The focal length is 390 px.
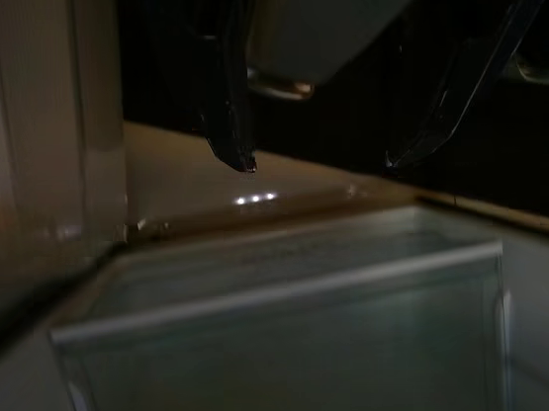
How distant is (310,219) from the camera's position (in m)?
0.62

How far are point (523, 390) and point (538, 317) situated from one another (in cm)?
9.0

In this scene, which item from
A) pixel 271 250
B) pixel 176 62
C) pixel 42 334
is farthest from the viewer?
pixel 271 250

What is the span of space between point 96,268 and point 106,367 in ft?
0.60

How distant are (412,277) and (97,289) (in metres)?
0.35

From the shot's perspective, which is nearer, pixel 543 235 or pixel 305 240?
pixel 543 235

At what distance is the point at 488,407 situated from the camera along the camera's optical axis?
434 millimetres

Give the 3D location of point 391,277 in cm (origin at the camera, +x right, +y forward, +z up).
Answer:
(11.4, 38.3, -7.0)

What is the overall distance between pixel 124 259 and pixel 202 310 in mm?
255

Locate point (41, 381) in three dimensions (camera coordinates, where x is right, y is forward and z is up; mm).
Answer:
(-197, 333, -149)

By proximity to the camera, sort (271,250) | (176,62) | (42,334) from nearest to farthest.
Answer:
(176,62) < (42,334) < (271,250)

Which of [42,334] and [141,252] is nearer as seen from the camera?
[42,334]

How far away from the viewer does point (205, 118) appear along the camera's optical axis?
0.264ft

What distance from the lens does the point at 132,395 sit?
39.1 cm

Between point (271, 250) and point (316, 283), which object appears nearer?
point (316, 283)

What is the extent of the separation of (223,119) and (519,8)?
2.14 inches

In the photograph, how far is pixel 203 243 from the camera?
1.950 feet

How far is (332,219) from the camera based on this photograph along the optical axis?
0.60m

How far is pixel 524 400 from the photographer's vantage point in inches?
15.19

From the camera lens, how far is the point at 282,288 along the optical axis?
1.218ft

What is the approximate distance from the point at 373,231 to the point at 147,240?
354 millimetres

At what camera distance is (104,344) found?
0.37 m

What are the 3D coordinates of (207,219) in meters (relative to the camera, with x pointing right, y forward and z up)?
(-0.109, 0.644, -0.023)
